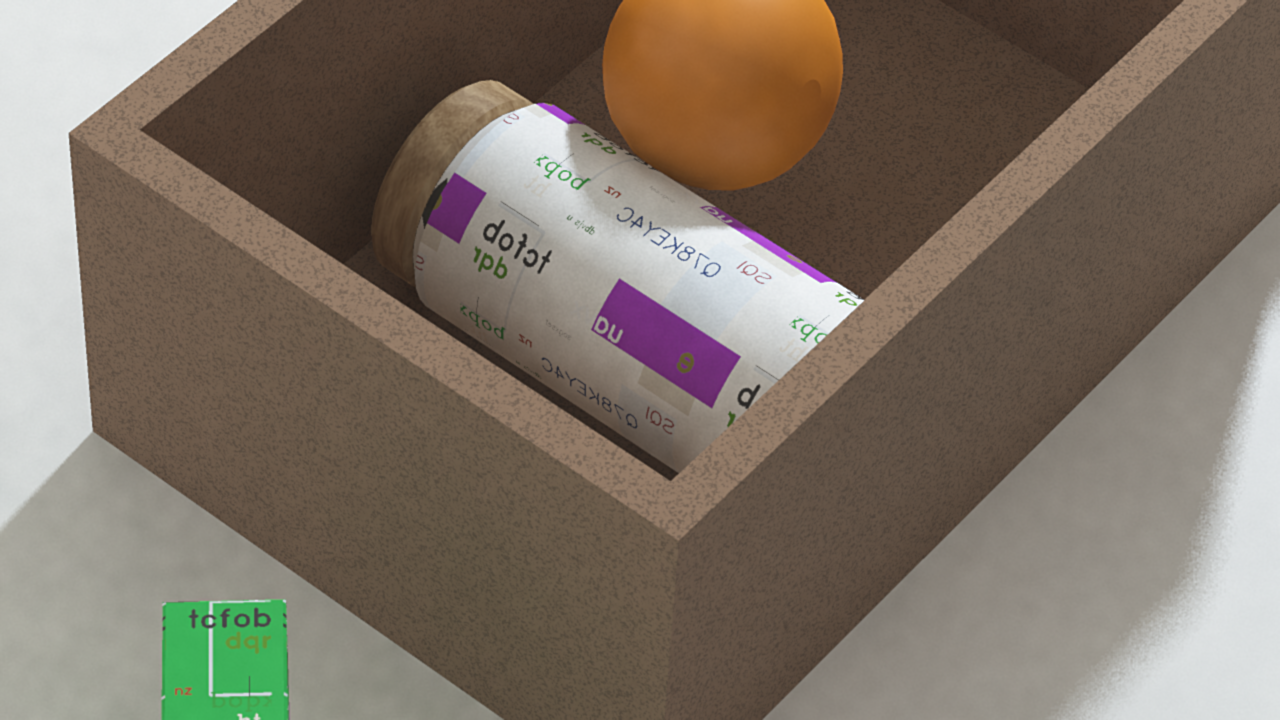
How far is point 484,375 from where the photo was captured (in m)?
1.086

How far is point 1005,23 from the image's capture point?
4.357 feet

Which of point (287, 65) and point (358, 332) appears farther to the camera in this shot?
point (287, 65)

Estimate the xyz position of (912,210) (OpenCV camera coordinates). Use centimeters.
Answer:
(7.9, -4.3, 128.6)

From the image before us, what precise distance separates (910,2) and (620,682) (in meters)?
0.307

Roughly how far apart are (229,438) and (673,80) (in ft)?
0.501

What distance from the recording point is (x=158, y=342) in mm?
1168

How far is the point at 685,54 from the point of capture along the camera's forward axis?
1.192 m

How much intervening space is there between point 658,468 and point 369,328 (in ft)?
0.490

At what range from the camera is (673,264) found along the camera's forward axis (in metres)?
1.181

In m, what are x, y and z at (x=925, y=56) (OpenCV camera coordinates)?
(0.085, -0.091, 1.326)

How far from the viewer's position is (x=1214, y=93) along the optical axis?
1.200 m

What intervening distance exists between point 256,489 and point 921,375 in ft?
0.601

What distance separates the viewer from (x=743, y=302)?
117.3 centimetres

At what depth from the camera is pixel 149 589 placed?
1190mm

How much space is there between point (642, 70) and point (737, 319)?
0.253ft

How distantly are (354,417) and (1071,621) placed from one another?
8.24 inches

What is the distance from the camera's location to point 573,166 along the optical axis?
120.2 cm

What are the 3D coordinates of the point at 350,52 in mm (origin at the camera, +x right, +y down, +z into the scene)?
(-78, -83, 1202)

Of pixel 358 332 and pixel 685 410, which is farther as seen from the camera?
pixel 685 410
